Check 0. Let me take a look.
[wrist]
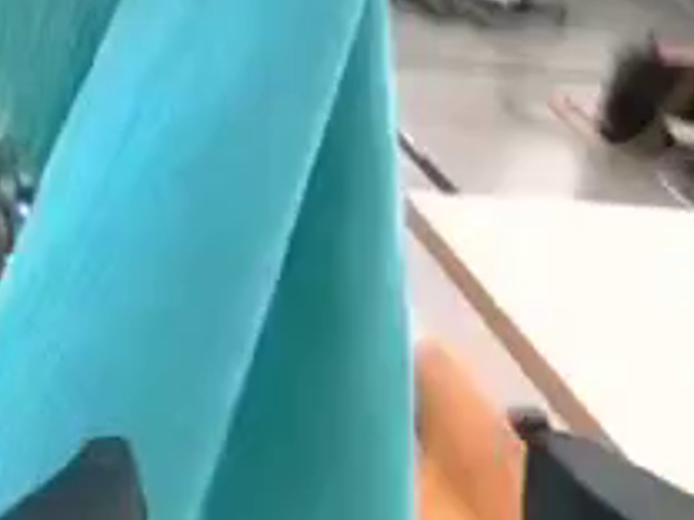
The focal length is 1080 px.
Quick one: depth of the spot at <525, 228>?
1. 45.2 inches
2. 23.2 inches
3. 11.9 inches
1
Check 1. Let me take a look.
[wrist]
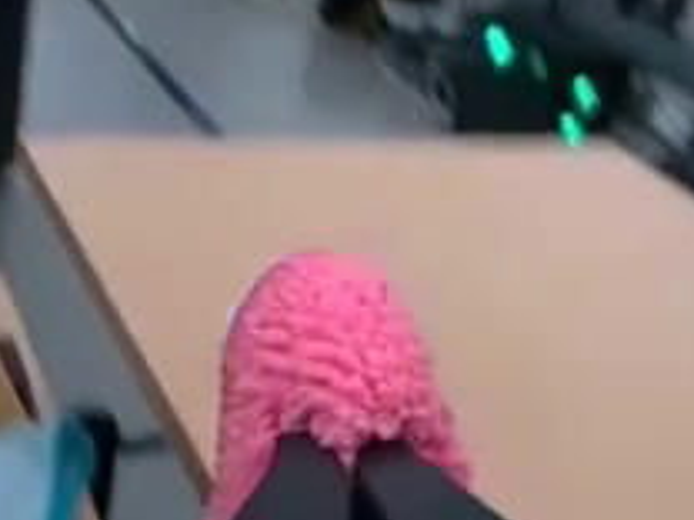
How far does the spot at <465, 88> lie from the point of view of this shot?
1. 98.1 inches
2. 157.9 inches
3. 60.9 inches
2
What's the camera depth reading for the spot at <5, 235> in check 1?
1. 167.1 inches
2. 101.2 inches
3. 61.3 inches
2
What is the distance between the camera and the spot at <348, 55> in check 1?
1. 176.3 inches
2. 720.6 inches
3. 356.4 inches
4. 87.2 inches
1
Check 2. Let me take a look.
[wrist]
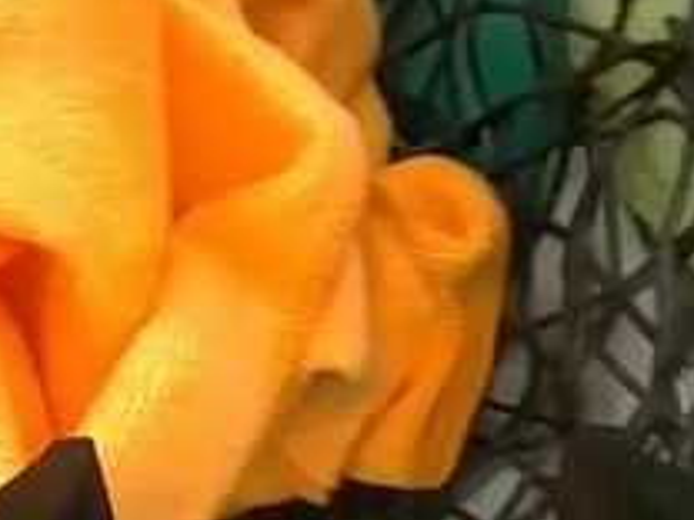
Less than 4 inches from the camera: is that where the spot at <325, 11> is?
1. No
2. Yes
1
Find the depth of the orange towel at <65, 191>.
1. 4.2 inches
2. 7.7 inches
2
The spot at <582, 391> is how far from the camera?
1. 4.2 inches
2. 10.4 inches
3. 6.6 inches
2
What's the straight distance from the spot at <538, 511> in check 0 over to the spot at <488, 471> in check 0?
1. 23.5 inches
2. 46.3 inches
1
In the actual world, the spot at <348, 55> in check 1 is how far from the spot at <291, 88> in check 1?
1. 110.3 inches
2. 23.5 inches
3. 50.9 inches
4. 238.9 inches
2
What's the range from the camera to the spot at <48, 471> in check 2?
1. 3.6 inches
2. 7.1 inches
1
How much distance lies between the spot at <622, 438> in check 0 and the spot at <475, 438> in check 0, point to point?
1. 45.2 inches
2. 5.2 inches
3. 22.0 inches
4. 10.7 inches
2
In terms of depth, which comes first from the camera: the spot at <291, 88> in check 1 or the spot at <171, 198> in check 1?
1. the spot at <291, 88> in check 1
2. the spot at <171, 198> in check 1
2
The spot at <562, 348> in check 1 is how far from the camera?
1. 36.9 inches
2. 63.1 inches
1
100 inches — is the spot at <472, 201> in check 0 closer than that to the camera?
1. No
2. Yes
2
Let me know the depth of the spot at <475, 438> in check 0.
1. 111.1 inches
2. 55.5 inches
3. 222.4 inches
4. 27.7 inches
4
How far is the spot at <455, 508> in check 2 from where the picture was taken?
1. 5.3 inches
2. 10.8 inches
2
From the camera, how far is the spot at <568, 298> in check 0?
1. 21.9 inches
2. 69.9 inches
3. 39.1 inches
3
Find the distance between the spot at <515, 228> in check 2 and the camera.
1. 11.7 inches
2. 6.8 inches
1
